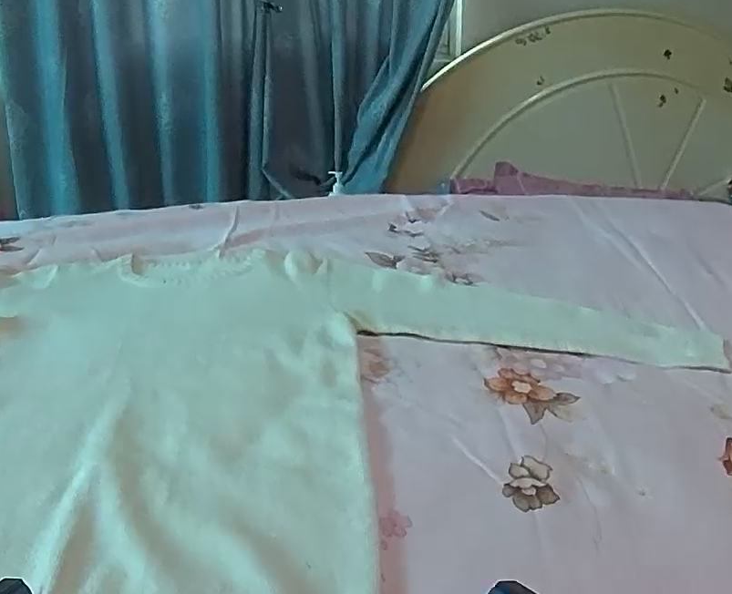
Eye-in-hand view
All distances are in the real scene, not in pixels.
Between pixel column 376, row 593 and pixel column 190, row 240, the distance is 61.1 centimeters.
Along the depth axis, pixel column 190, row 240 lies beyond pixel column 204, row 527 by 47.3 centimeters.
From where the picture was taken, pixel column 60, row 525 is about 37.5 centimeters away.
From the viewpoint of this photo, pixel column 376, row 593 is 35.2 centimeters away.
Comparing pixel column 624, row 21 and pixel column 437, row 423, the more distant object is pixel column 624, row 21.
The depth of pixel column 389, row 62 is 197.8 centimeters.
